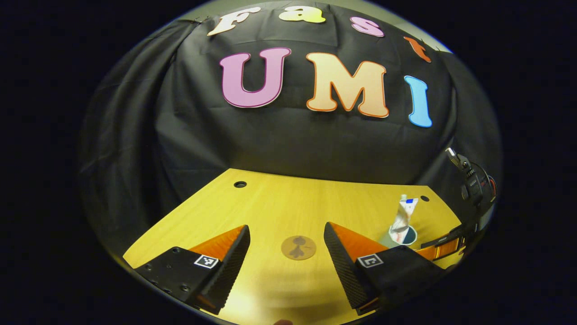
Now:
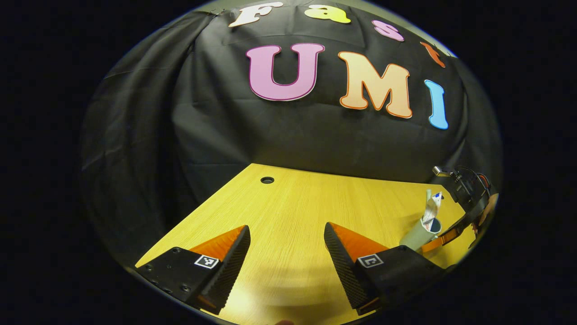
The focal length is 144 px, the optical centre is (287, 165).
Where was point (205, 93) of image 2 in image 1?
[184, 102]
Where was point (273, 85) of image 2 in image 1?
[242, 92]
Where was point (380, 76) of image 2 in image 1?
[351, 75]
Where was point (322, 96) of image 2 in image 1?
[290, 100]
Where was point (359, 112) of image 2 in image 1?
[329, 114]
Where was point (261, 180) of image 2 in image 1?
[234, 185]
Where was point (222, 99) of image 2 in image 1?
[199, 108]
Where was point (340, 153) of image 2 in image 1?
[312, 156]
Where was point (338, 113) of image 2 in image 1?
[307, 116]
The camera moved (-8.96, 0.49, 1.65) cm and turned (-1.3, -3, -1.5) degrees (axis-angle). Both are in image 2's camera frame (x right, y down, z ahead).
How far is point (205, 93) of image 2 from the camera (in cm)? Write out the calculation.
In image 1: (184, 102)
Lens distortion: too large to triangulate
Estimated depth ≈ 51.9 cm
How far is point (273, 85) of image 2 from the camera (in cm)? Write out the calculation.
In image 1: (242, 92)
Lens distortion: too large to triangulate
Estimated depth ≈ 48.9 cm
